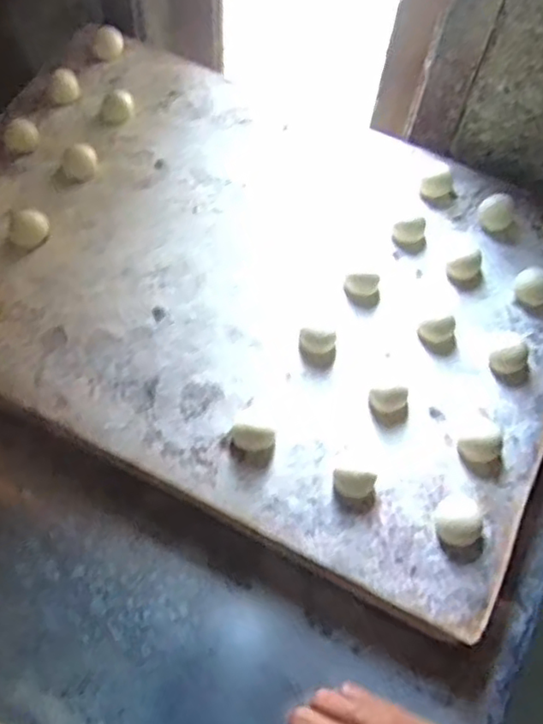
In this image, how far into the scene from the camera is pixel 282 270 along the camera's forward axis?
604 millimetres

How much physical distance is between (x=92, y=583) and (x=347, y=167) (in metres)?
0.461

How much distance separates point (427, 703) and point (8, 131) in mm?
641

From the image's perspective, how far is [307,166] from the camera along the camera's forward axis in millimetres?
669

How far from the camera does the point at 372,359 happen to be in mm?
565

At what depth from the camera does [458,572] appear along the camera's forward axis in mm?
483

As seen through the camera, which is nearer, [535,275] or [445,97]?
[535,275]

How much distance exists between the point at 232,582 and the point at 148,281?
27.2 centimetres

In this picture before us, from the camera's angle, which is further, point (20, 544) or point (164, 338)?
point (164, 338)

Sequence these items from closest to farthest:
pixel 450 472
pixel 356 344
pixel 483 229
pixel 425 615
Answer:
pixel 425 615, pixel 450 472, pixel 356 344, pixel 483 229

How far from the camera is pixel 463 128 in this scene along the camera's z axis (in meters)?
0.686

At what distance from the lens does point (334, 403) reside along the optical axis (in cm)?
54.4

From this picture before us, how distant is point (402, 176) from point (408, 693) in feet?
1.527

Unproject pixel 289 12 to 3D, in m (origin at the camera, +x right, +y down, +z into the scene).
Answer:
(0.020, -0.419, 0.800)

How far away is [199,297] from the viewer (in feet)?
1.910

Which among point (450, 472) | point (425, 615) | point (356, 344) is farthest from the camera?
point (356, 344)

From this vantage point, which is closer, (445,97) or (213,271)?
(213,271)

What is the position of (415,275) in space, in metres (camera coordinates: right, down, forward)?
(0.131, -0.079, 0.608)

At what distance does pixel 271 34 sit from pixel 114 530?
637mm

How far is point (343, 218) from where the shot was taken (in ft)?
2.100

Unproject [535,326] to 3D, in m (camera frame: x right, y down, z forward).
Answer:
(0.230, -0.030, 0.586)

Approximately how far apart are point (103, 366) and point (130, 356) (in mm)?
24

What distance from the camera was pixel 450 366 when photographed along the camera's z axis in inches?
22.35
